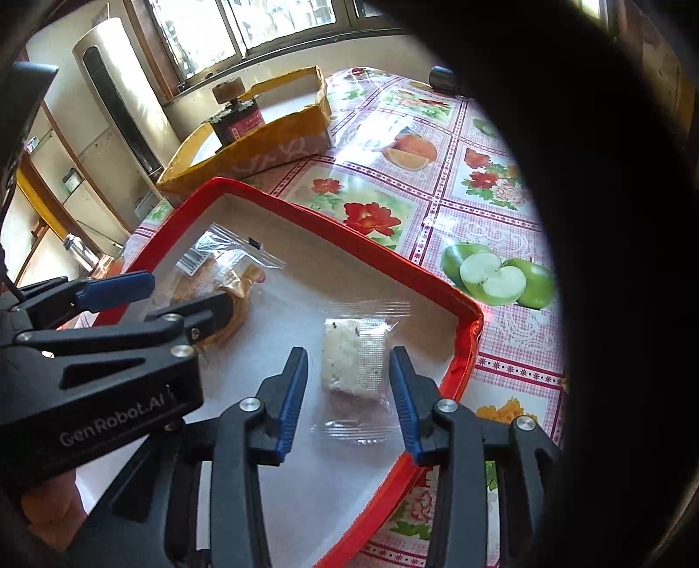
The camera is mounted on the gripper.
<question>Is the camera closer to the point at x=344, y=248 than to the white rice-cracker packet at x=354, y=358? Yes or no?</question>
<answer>no</answer>
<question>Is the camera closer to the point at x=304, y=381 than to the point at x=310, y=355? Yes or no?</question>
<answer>yes</answer>
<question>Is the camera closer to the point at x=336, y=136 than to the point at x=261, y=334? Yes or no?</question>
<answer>no</answer>
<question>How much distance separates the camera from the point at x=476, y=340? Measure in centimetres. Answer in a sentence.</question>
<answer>That's 11.4 centimetres.</answer>
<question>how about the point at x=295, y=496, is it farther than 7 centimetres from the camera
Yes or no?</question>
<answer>yes</answer>
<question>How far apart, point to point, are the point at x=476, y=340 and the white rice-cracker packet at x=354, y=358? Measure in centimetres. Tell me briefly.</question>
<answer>Around 5.8 centimetres, point to point.</answer>
